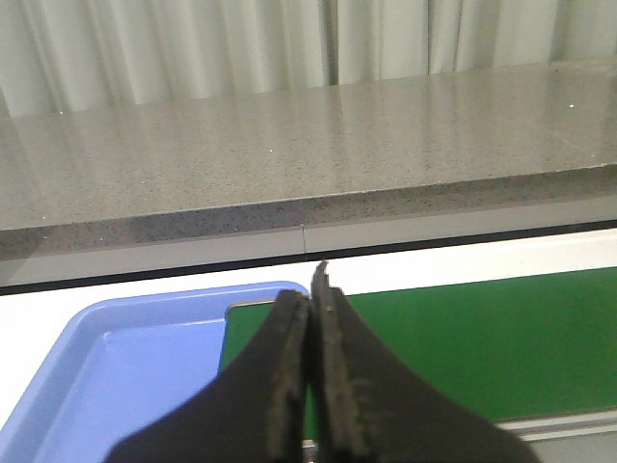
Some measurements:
How do the blue tray at pixel x=125, y=367 and the surface at x=226, y=91 compare, which is closer to the camera?
blue tray at pixel x=125, y=367
What's the as-the-crow-flies distance from the blue tray at pixel x=125, y=367 to the surface at x=506, y=55 in m? A rough figure will do. Digits only.
1.12
Range to the surface at x=78, y=38 in m? A rough figure will do. Digits only.
1.09
How far off is the surface at x=344, y=59 from the surface at x=527, y=68 in m? A rough figure will do. Digits only.
0.42
What is the distance between the camera and the surface at x=404, y=226 in m? A rough figure will do. Digits only.
0.63
camera to the surface at x=344, y=59 distance pls
[m] A rough figure will do. Digits only.
1.16
Relative to the surface at x=7, y=370, how far back does the surface at x=506, y=55 sit in m? A rough figure will do. Digits only.
0.69
Tell me the distance from the camera to the surface at x=527, y=68. [m] A rough figure will do. Digits only.
1.09
